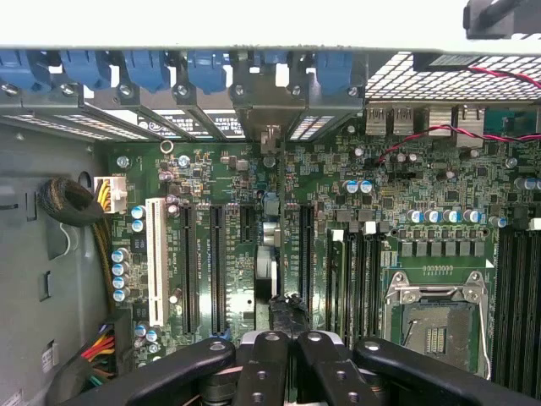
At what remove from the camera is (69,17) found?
0.076 meters

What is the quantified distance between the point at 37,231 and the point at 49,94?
0.273ft

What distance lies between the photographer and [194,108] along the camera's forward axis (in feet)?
0.416

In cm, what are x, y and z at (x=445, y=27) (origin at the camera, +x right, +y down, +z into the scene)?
(4.2, -4.3, 7.9)

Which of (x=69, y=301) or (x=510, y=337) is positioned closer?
(x=69, y=301)

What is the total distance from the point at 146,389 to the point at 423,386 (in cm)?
6.6

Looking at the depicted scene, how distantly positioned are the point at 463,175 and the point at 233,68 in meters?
0.191

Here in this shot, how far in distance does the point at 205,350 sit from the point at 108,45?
0.270 ft

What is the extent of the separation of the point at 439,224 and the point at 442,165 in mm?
42

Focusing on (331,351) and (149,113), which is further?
(149,113)

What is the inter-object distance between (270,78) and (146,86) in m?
0.043

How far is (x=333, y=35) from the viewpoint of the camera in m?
0.078

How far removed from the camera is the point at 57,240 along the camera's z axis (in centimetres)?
18.2

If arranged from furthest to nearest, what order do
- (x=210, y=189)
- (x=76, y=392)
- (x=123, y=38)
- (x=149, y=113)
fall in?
1. (x=210, y=189)
2. (x=76, y=392)
3. (x=149, y=113)
4. (x=123, y=38)

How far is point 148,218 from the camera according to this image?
0.719 feet

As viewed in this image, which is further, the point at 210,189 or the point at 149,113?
the point at 210,189

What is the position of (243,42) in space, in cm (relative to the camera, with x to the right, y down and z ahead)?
(-0.6, -3.9, 7.8)

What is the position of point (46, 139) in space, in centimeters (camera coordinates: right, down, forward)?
(-11.7, -3.5, 17.2)

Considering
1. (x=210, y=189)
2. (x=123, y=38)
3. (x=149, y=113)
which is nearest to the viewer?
(x=123, y=38)

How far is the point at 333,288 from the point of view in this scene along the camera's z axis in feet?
0.772

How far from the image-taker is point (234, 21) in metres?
0.077

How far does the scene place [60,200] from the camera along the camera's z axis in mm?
166

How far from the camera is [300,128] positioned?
17.3 cm
